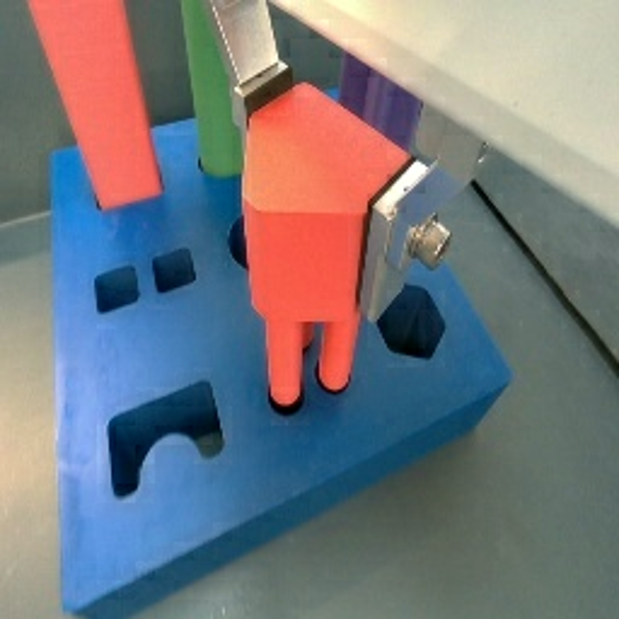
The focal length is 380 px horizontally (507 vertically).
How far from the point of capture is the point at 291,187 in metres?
0.113

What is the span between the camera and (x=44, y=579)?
0.193m

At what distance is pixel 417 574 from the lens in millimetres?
206

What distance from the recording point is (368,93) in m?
0.190

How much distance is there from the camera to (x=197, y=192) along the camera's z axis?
10.13 inches

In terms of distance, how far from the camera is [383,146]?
0.123 m

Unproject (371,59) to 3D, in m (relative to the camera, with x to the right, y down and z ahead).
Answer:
(0.015, -0.042, 0.084)

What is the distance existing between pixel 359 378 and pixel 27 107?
0.900ft

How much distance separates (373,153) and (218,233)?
0.468ft

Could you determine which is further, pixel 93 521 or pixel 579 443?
pixel 579 443

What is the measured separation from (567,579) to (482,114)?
0.751 feet

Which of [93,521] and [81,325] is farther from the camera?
[81,325]

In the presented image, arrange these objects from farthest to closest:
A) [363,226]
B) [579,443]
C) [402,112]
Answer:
1. [579,443]
2. [402,112]
3. [363,226]

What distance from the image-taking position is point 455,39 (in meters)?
0.069

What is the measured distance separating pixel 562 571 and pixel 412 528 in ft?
0.280

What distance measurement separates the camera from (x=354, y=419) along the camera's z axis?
19.0 cm

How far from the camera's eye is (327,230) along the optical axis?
0.112 m

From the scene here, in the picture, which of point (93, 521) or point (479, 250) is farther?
point (479, 250)

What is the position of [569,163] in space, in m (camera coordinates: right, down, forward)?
(0.045, -0.019, 0.063)

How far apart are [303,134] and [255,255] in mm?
35

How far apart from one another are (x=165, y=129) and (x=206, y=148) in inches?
2.13

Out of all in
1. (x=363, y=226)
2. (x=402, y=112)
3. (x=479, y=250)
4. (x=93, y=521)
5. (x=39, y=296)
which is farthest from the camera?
(x=479, y=250)

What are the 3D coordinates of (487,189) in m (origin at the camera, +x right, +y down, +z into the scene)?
(0.171, -0.083, 0.348)
